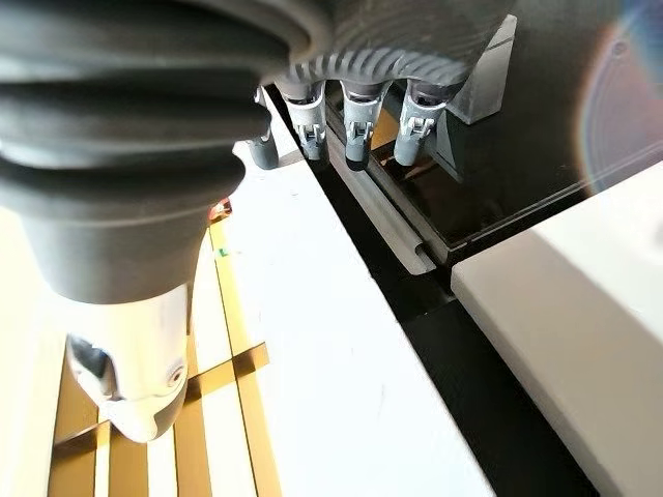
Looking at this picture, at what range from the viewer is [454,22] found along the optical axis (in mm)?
68

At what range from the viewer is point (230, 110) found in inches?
2.33

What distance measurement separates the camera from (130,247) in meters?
0.060

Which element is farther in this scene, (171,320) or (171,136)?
(171,320)

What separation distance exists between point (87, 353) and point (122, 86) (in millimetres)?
56

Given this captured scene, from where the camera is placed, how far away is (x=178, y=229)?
63 millimetres

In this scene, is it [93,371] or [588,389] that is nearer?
[93,371]

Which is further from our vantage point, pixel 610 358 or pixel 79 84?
pixel 610 358

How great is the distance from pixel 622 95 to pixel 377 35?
246 mm

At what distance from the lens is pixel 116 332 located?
0.069m

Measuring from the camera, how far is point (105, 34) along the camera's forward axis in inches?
1.71

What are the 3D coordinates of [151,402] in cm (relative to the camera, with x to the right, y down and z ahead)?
(-4.1, 3.5, 8.2)

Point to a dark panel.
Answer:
(539, 123)

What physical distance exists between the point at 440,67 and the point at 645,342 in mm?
124

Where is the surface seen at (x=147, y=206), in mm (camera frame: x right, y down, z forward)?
(-28, -10, 55)

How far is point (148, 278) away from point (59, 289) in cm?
1.7

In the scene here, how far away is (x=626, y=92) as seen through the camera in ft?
0.699

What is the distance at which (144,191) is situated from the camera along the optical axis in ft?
0.180
